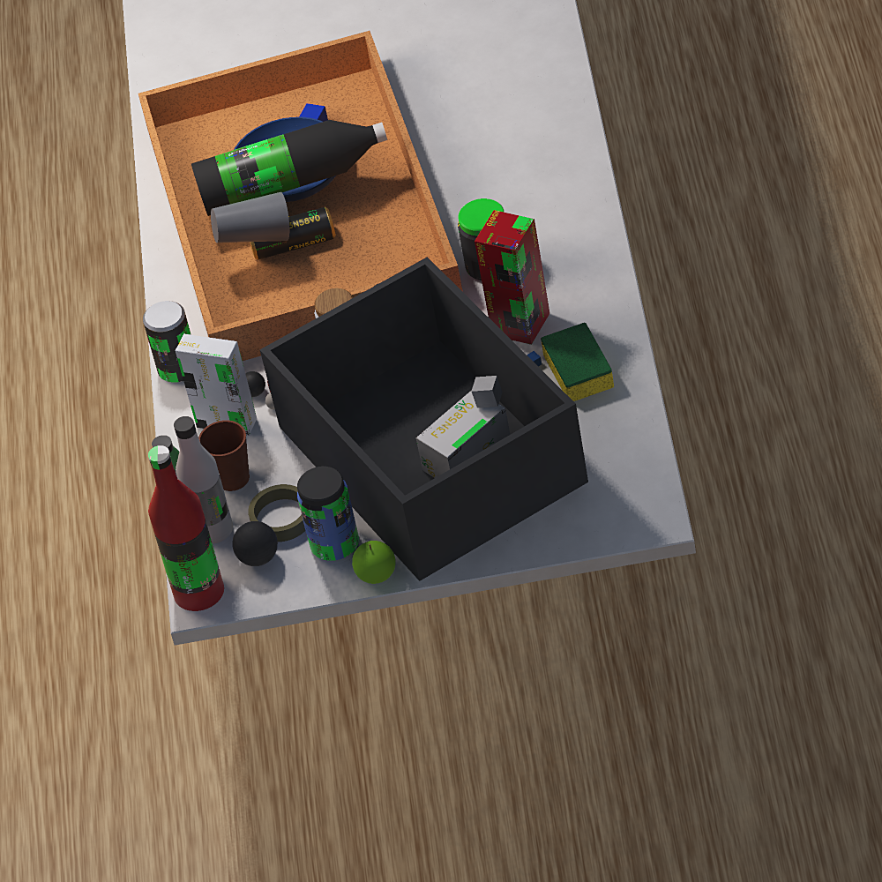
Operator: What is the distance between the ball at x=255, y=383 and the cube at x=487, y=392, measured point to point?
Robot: 40 centimetres.
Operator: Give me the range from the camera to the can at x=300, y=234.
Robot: 552 centimetres.
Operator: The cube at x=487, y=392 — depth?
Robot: 513 centimetres.
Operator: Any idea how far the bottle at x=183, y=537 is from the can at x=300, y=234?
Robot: 75 centimetres.
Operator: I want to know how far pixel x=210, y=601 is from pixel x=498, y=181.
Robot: 95 centimetres.
